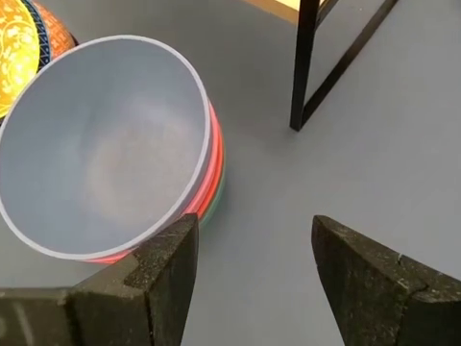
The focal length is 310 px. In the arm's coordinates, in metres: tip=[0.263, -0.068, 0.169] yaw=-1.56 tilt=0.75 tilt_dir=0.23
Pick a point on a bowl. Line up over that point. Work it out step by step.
Bowl: at (103, 149)
Going straight down, the gripper lands at: (280, 270)
Gap right in the picture ≈ -0.137 m
Gap up in the picture ≈ 0.093 m
Picture right, in the arm's axes = (cos(yaw), sin(yaw)) = (cos(-1.56), sin(-1.56)) = (0.011, -1.000)
Picture up, in the arm's axes = (-sin(yaw), cos(yaw)) = (1.000, 0.011)
Move = gap right · picture right + gap up · picture up = -0.137 · (0.011, -1.000) + 0.093 · (1.000, 0.011) = (0.091, 0.138) m
Goal = tip + move = (0.263, -0.068) + (0.091, 0.138) = (0.354, 0.070) m
Distance to move = √(0.091² + 0.138²) = 0.165 m
Lined up before moving (within 0.02 m)? 0.165 ≥ 0.02, so no
